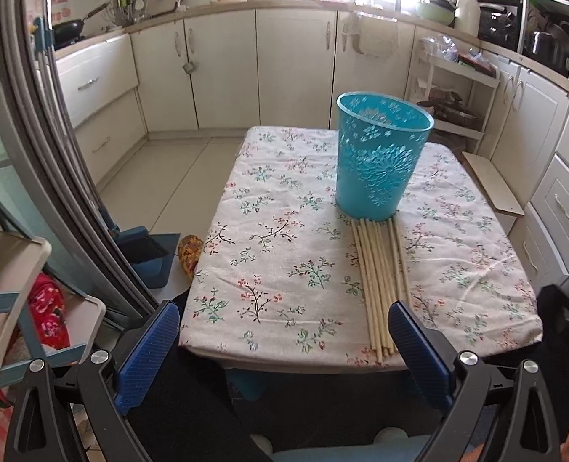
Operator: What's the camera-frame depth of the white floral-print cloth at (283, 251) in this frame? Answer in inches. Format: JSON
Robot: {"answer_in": 13.0}
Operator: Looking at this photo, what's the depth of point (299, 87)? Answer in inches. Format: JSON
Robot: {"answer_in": 45.2}
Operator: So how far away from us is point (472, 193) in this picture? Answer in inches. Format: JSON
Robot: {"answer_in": 16.6}
